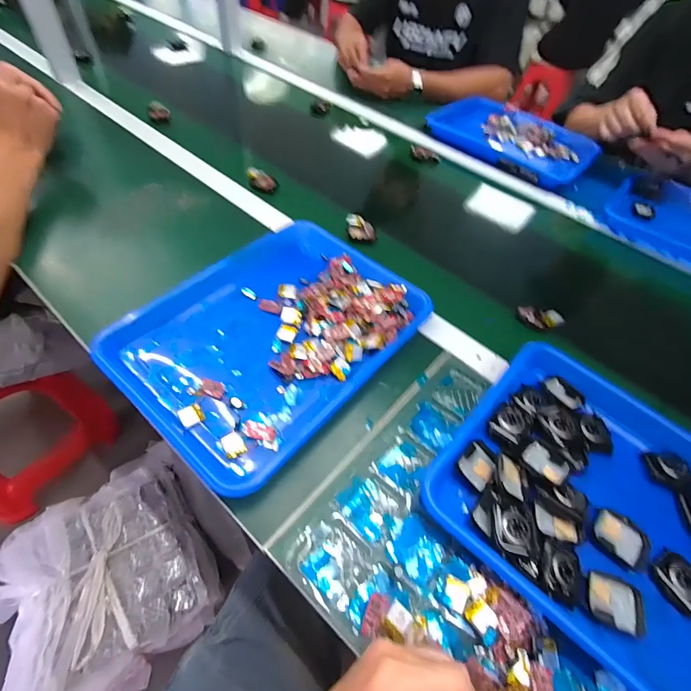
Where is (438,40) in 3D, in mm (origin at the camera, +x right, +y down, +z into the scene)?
(249, -822, 1031)

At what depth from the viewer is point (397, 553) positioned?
327 mm

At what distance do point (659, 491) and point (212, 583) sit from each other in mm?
746

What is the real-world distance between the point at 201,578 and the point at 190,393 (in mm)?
540

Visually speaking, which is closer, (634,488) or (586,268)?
(634,488)

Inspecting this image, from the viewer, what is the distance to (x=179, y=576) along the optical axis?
0.723 m

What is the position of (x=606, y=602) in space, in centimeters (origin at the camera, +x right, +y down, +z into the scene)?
(20.7, 20.4, 30.4)

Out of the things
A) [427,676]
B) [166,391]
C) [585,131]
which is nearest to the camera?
[427,676]

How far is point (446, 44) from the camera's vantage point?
3.364 feet

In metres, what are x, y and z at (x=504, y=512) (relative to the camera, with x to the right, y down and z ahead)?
(0.136, 0.143, 0.328)

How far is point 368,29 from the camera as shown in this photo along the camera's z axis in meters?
1.093

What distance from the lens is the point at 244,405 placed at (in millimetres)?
392

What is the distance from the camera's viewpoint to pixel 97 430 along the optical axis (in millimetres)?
1024

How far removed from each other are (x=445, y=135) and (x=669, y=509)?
76.8 cm

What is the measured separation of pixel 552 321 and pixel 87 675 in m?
0.920

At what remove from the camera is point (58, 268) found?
0.562 m

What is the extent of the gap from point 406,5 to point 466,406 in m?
1.144

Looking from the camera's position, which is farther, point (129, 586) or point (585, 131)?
point (585, 131)

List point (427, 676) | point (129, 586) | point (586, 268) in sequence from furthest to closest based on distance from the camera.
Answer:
point (586, 268), point (129, 586), point (427, 676)

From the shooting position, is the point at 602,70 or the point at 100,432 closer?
the point at 602,70

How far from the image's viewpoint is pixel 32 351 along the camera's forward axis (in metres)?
0.697

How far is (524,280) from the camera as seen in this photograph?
47.88 inches

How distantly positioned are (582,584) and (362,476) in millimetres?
193
